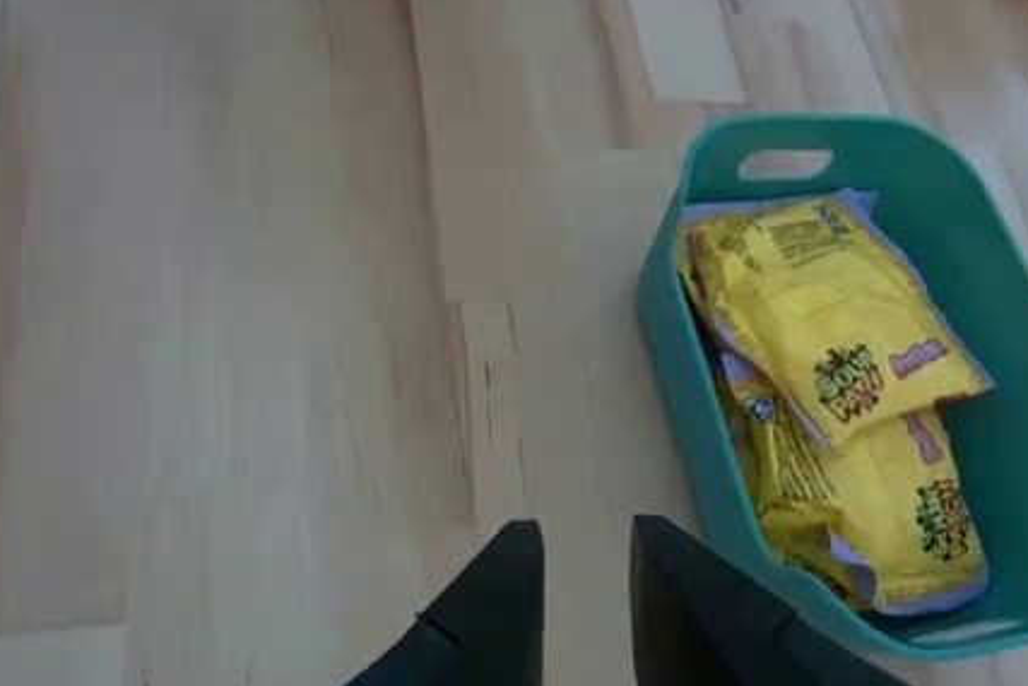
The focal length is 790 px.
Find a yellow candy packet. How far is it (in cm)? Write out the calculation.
Pixel: (802, 280)
Opposite edges: (754, 215), (894, 417)
Size in the image = sqrt((894 - 754)^2 + (417 - 215)^2) = 246 px
Physical size: about 7.3 cm
Depth = focal length * physical size / size in the image = 790 * 7.3 / 246 = 23.4 cm
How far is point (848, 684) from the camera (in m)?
0.061
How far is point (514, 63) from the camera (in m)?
0.296
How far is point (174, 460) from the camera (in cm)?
21.3
